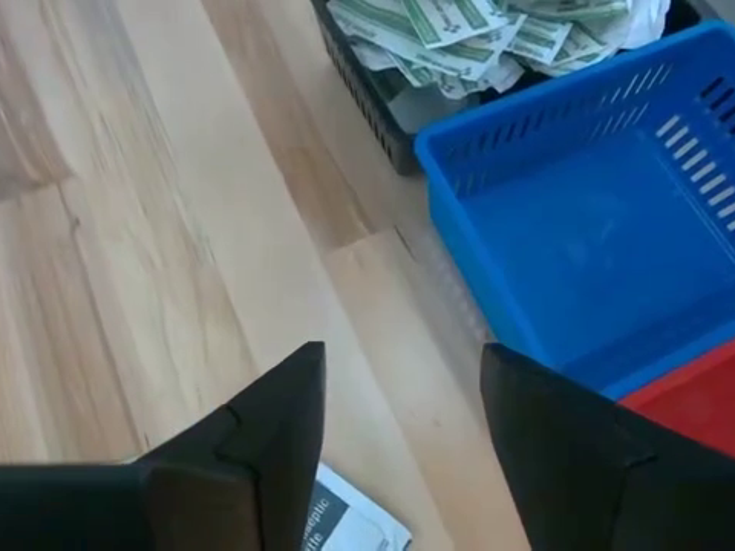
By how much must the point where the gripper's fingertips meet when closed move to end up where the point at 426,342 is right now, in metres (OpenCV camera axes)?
(0.017, 0.010, 0.108)

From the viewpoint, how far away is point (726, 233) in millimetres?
237

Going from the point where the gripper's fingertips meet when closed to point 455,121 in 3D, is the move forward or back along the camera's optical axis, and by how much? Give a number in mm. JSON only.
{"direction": "forward", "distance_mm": 77}

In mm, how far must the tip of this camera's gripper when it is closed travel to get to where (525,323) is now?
68

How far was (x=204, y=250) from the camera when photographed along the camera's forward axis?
22.5 centimetres

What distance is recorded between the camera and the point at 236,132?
0.811ft

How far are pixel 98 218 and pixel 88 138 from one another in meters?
0.04

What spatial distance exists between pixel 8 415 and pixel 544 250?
0.786 feet

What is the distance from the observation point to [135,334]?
21.0 cm

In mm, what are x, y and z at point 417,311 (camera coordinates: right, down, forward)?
(22, 16, 222)

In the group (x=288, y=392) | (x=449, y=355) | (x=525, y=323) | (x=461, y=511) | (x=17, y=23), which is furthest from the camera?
(x=17, y=23)

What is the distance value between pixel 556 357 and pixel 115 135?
233mm

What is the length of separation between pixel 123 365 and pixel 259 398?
0.15m

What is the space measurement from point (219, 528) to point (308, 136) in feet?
0.73

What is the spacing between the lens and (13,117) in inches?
9.52

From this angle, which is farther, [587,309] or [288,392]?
[587,309]

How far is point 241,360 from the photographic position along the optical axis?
0.686ft

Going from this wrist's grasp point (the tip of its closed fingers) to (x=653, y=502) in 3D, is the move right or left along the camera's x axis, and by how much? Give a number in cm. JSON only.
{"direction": "right", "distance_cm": 2.3}

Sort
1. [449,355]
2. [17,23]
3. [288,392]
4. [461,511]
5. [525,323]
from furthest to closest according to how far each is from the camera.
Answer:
[17,23] > [449,355] > [461,511] > [525,323] > [288,392]

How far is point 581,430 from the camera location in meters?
0.07

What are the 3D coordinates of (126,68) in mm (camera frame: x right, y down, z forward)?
(-126, -109, 256)

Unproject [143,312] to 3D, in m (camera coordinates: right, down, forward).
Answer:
(-0.097, 0.016, 0.213)

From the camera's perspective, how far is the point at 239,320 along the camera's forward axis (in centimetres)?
21.5

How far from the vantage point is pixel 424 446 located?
20.2 centimetres

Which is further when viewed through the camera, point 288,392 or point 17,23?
point 17,23

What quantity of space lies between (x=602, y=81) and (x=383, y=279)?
12.2 cm

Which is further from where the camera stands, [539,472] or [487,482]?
[487,482]
